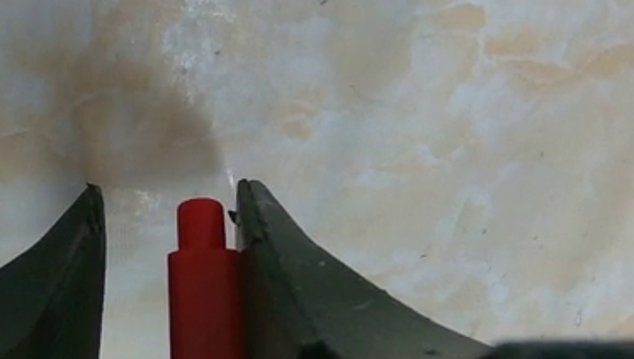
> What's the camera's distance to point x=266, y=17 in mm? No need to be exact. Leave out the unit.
148
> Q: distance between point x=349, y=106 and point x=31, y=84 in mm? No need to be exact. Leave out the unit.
71
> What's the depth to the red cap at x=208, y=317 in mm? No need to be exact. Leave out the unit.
125
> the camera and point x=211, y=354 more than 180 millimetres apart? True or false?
False.
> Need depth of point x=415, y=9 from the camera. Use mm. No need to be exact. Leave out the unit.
165
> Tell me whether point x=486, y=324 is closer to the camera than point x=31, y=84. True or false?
False.
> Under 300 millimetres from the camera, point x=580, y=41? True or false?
True.
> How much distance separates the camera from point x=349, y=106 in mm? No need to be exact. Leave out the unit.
167
